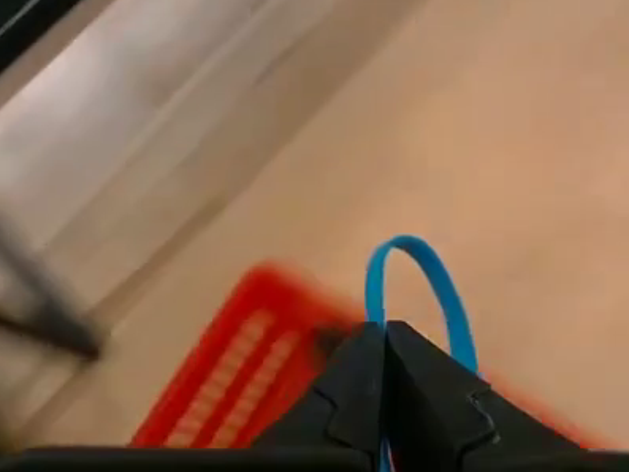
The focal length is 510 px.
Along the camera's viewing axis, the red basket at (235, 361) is 20 cm out.
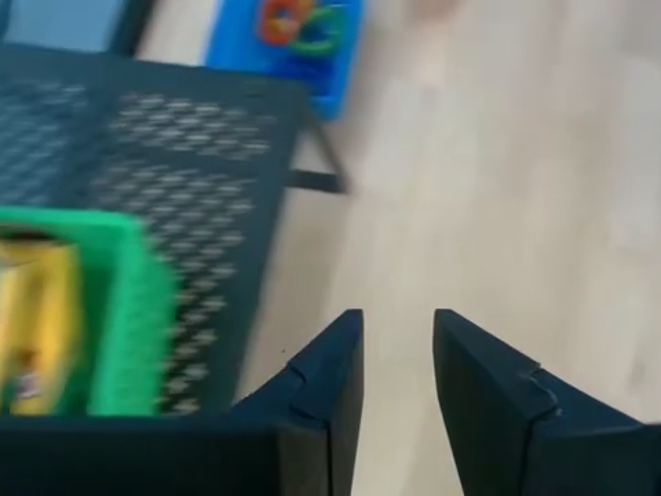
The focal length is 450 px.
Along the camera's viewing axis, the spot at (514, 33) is 38 cm out.
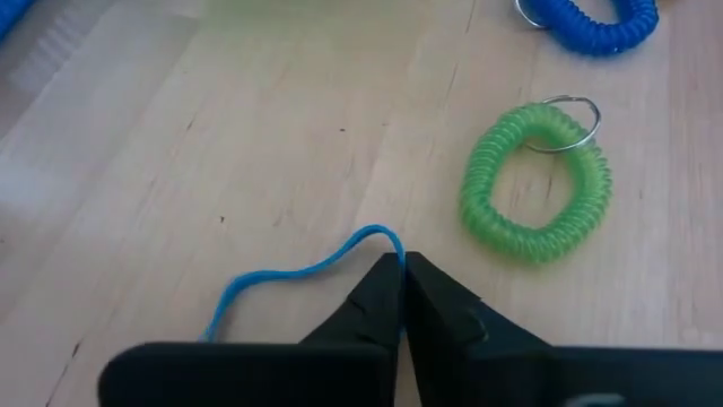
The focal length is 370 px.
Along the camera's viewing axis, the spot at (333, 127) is 11 cm out.
